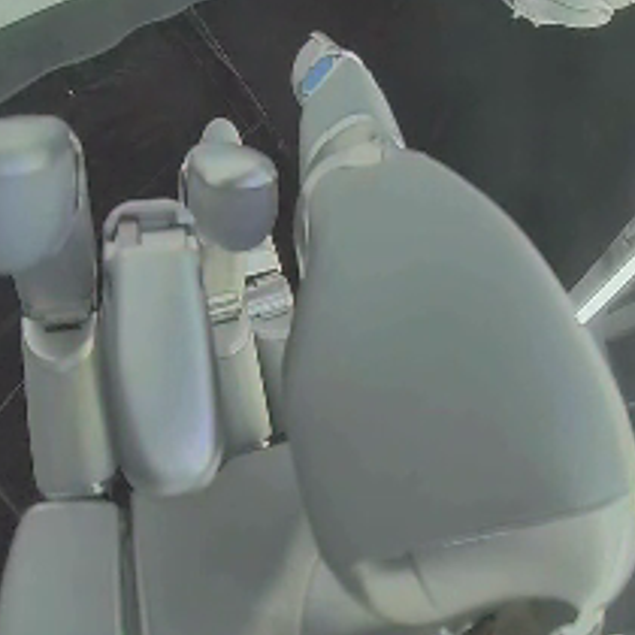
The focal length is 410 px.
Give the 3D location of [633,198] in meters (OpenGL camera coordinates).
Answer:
(0.995, 0.249, -1.021)

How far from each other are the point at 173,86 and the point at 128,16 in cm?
52.3

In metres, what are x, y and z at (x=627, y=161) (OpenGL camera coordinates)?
(0.942, 0.330, -0.972)

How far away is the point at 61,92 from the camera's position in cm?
61.5

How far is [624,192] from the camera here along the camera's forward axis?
1016 millimetres

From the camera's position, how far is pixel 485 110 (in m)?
0.95

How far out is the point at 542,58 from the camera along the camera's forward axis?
34.20 inches

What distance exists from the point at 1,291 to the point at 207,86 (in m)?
0.53

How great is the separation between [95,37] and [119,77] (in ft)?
1.64

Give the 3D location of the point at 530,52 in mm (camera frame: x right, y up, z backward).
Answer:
(559, 529, -864)

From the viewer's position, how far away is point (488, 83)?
0.92 m

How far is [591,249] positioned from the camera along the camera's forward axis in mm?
1111

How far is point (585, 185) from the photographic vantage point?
1020mm

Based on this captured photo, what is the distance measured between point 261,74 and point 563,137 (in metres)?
0.84

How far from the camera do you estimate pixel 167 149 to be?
29.72 inches

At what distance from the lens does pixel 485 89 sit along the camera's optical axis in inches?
36.41
